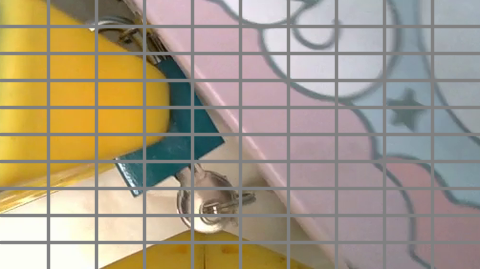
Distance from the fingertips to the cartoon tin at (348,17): 6 cm.
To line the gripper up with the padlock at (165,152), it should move 1 cm to the left and 3 cm up.
